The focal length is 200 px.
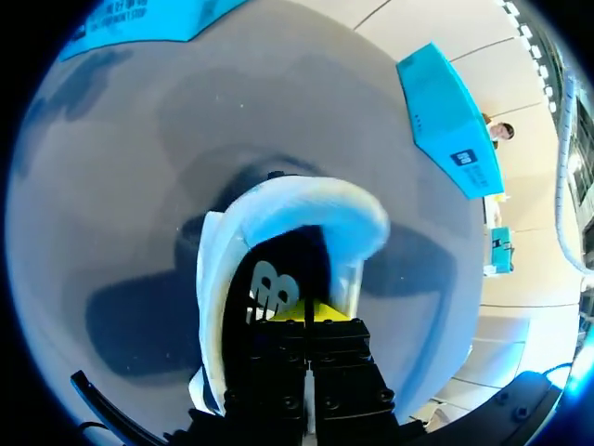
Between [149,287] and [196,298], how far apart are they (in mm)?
41

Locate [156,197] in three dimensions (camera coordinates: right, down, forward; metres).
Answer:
(-0.123, -0.025, 0.119)

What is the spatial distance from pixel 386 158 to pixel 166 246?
28.4 centimetres

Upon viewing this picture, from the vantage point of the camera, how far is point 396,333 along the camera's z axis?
0.786 ft

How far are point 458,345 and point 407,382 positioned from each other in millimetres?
351

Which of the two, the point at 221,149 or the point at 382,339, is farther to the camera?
the point at 382,339

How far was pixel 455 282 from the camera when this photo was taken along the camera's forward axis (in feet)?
1.194

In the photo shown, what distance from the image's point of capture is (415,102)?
1.002ft

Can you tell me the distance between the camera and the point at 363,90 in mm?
255

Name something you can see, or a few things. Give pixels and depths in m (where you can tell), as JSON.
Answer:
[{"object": "black insole", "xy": [279, 269]}, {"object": "shoe", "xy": [215, 269], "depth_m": 0.066}]

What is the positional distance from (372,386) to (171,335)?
0.153 m

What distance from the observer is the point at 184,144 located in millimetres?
132

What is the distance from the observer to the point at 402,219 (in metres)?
0.258

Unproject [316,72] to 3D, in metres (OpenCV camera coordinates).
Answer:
(0.009, -0.220, 0.212)

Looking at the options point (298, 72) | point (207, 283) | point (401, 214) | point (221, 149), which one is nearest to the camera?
point (207, 283)

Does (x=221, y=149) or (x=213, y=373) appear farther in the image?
(x=221, y=149)

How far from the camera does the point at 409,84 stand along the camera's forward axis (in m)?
0.317

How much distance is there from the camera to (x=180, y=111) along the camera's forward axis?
128 millimetres
